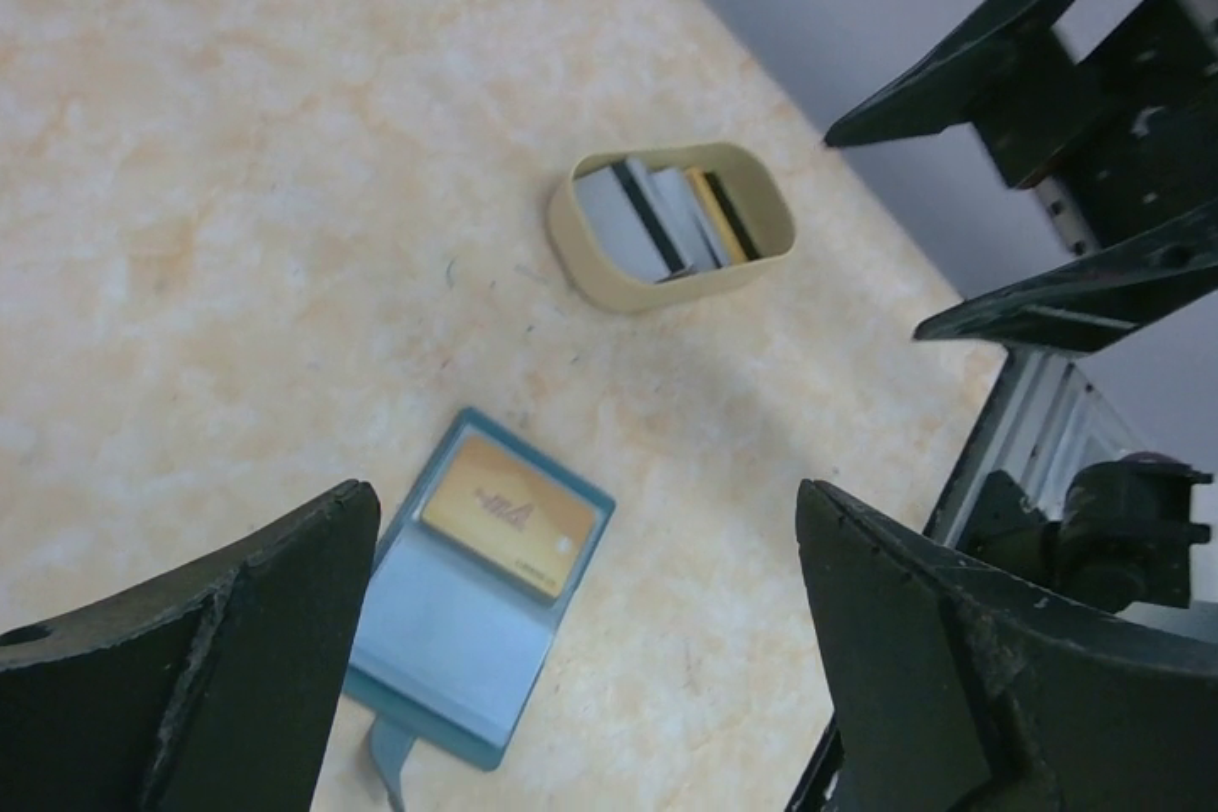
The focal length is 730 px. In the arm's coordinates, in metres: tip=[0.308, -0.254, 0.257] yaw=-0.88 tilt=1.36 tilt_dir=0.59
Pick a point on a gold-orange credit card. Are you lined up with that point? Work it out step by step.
Gold-orange credit card: at (499, 508)
Going straight down, the gripper lands at: (384, 652)
Offset right in the picture ~ 0.052 m
Offset up in the picture ~ 0.079 m
Picture right, in the arm's axes = (cos(yaw), sin(yaw)) = (cos(-0.88), sin(-0.88)) = (0.637, -0.771)
Picture up, in the arm's axes = (-sin(yaw), cos(yaw)) = (0.771, 0.637)
Move = offset right * picture right + offset up * picture up = 0.052 * (0.637, -0.771) + 0.079 * (0.771, 0.637) = (0.094, 0.010) m
New position = tip + move = (0.308, -0.254) + (0.094, 0.010) = (0.402, -0.244) m
Length of the move = sqrt(0.094**2 + 0.010**2) = 0.095 m
Lined up (within 0.02 m)? 0.095 >= 0.02, so no
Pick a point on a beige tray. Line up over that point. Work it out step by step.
Beige tray: at (623, 295)
Going straight down, the gripper lands at: (384, 652)
Offset right in the picture ~ 0.118 m
Offset up in the picture ~ 0.220 m
Picture right, in the arm's axes = (cos(yaw), sin(yaw)) = (cos(-0.88), sin(-0.88)) = (0.637, -0.771)
Picture up, in the arm's axes = (-sin(yaw), cos(yaw)) = (0.771, 0.637)
Move = offset right * picture right + offset up * picture up = 0.118 * (0.637, -0.771) + 0.220 * (0.771, 0.637) = (0.245, 0.049) m
New position = tip + move = (0.308, -0.254) + (0.245, 0.049) = (0.553, -0.205) m
Length of the move = sqrt(0.245**2 + 0.049**2) = 0.250 m
Lined up before moving (within 0.02 m)? 0.250 >= 0.02, so no
